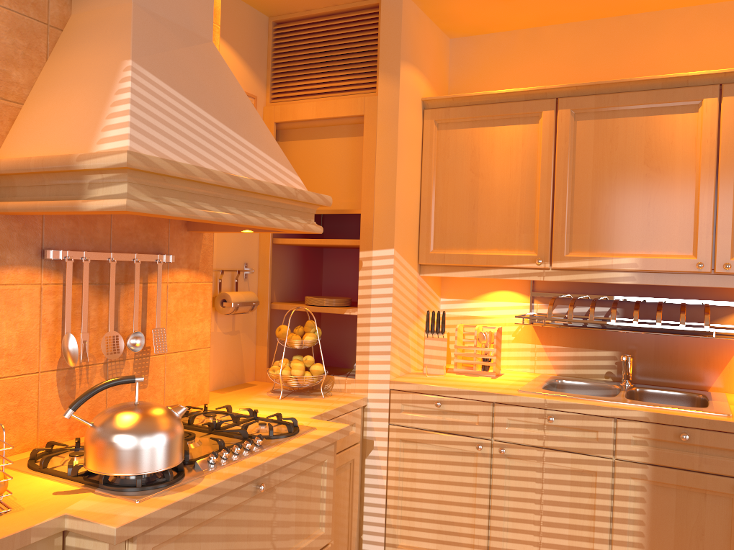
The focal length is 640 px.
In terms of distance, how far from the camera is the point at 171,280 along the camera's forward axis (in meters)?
2.30

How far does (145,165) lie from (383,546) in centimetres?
199

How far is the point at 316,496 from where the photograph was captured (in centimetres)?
212

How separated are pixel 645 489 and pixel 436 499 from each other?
802 mm

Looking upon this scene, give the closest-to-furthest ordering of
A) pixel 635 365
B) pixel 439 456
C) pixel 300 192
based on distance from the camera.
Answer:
pixel 300 192 < pixel 439 456 < pixel 635 365

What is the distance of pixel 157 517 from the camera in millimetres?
1433

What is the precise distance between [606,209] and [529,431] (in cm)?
94

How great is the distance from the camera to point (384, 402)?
272 centimetres

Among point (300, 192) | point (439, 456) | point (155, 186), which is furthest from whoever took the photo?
point (439, 456)

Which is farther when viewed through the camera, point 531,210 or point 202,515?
point 531,210

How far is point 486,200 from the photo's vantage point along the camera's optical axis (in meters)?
2.81

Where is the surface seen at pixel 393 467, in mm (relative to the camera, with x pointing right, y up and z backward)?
(113, -816, -2703)

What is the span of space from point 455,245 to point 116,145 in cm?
169

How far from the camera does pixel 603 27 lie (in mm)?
2902

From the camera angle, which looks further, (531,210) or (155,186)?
(531,210)

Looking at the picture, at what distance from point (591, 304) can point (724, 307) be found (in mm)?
562

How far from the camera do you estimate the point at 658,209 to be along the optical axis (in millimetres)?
2505

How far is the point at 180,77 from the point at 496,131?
4.82ft

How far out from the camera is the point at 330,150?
9.59ft

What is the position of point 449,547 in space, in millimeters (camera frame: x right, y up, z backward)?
(338, -1111, -2603)

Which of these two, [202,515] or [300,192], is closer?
[202,515]

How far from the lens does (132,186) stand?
4.84 ft

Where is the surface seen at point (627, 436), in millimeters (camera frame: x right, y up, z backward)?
(934, -581, -2295)
